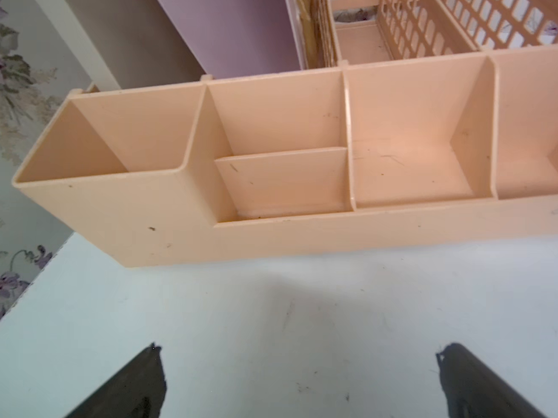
Compare the depth of point (47, 236) and point (115, 328). Which is farther? Point (47, 236)
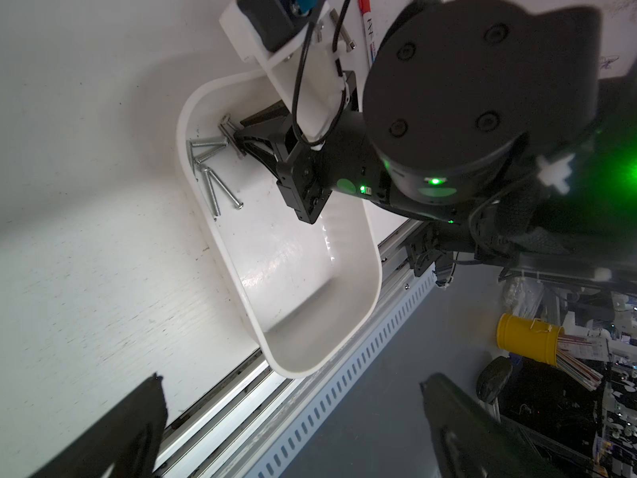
Compare the depth of point (494, 29) and point (302, 416). Which is farther? Point (302, 416)
